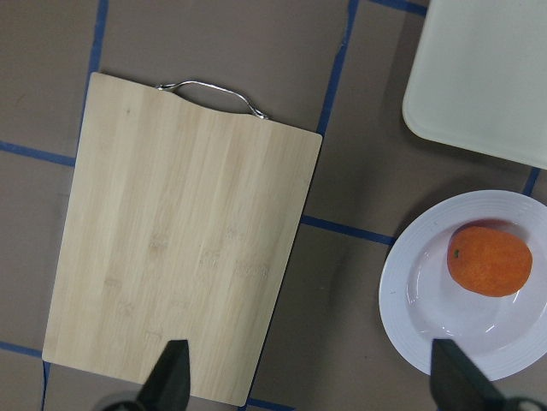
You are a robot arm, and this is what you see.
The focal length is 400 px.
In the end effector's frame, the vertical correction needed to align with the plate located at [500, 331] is 12.1 cm down.
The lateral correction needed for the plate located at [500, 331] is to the right.
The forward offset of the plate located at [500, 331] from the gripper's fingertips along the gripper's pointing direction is 29.2 cm.
